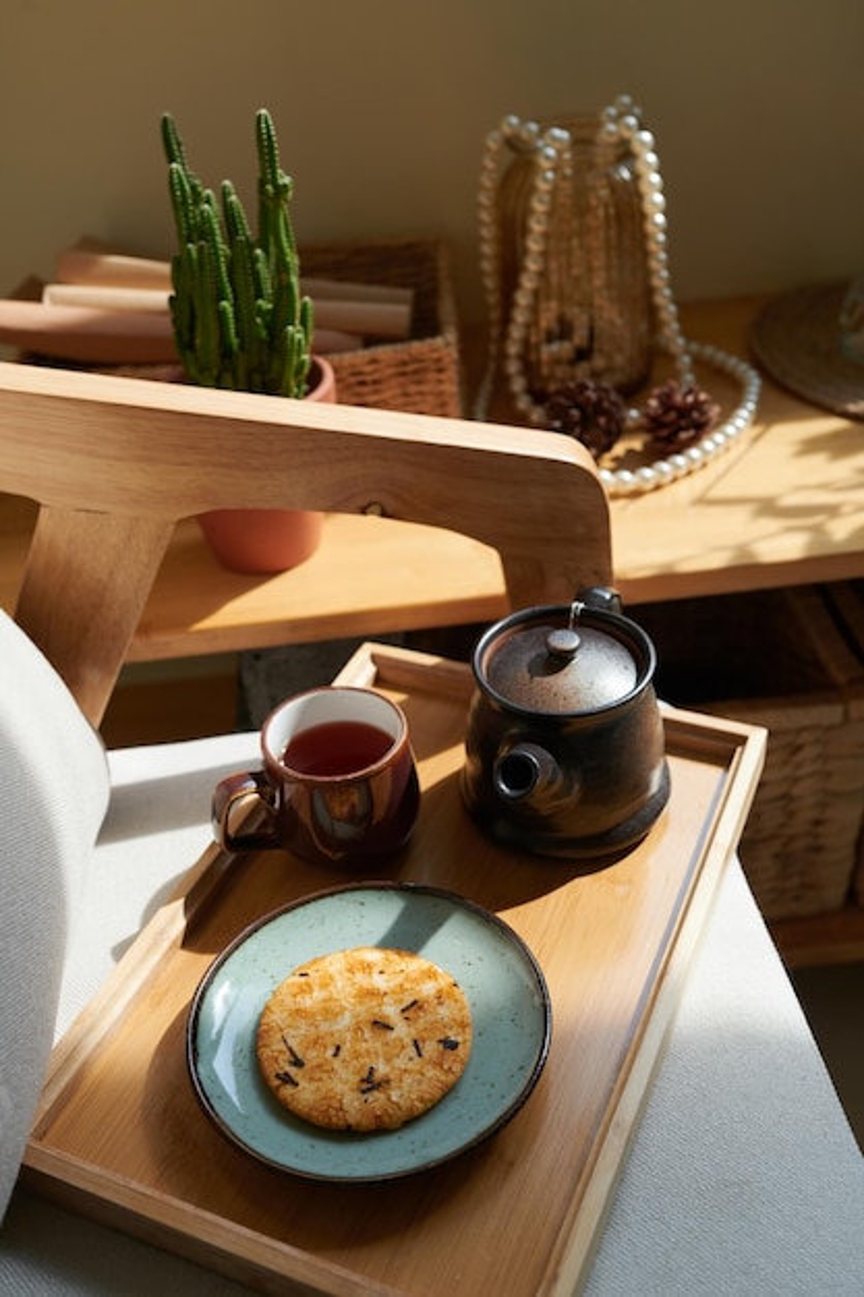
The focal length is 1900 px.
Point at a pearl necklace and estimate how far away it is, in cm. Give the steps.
Pixel: (657, 278)
Endpoints: (512, 117), (682, 473)
Span in pixels = sqrt((682 - 512)^2 + (473 - 117)^2) = 395 px
Physical span: about 27.3 cm
Distance = focal length * physical span / span in pixels = 1900 * 27.3 / 395 = 131.3 cm
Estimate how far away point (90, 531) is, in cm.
107.0
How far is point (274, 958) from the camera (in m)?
0.93
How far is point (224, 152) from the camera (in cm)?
143.8
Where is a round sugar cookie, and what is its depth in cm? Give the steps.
Pixel: (363, 1039)
Endpoints: (257, 1057), (469, 1018)
Span in pixels = sqrt((469 - 257)^2 + (1057 - 1018)^2) = 216 px
Physical span: about 9.9 cm
Distance = focal length * physical span / span in pixels = 1900 * 9.9 / 216 = 87.1 cm
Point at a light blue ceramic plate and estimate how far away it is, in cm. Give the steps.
Pixel: (382, 925)
Endpoints: (191, 1061), (548, 995)
Span in pixels = sqrt((548 - 191)^2 + (1061 - 995)^2) = 363 px
Physical span: about 17.1 cm
Distance = focal length * physical span / span in pixels = 1900 * 17.1 / 363 = 89.5 cm
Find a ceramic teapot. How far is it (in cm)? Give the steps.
Pixel: (566, 730)
Endpoints: (566, 606), (566, 854)
Span in pixels = 854 - 606 = 248 px
Physical span: about 12.5 cm
Distance = focal length * physical span / span in pixels = 1900 * 12.5 / 248 = 95.8 cm
